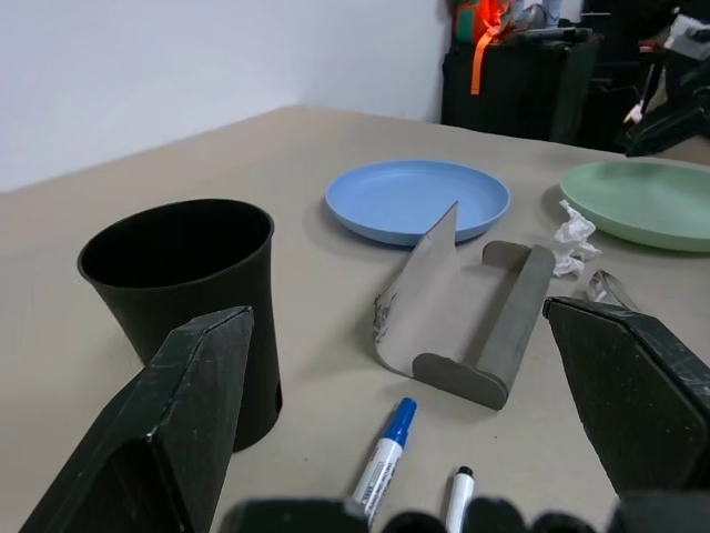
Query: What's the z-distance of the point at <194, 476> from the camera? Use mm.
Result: 67
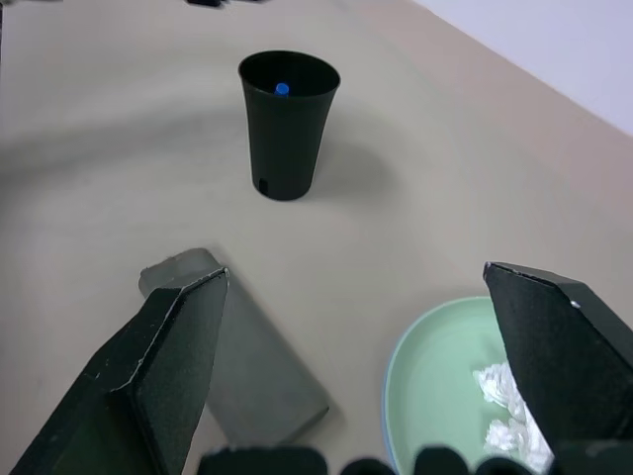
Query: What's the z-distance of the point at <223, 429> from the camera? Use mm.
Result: 221
